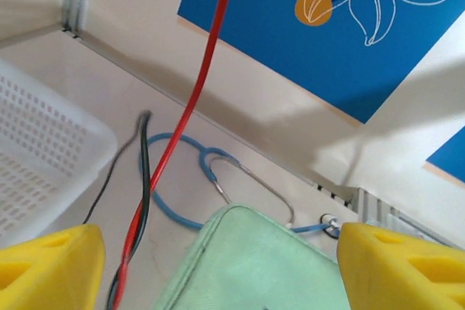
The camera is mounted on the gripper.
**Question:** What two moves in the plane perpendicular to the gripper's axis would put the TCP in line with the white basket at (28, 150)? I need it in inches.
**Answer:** 9.8 in left / 5.9 in down

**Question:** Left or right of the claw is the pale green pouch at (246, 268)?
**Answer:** right

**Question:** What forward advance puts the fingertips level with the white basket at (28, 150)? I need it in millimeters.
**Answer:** 294 mm

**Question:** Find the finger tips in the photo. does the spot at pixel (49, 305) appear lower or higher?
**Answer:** lower

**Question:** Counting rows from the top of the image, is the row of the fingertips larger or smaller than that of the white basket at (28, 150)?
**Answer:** larger

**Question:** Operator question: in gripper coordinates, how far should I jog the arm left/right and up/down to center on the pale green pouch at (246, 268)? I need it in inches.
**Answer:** 1.2 in right / 8.4 in down

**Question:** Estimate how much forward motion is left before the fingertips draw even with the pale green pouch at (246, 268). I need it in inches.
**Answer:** 6.6 in

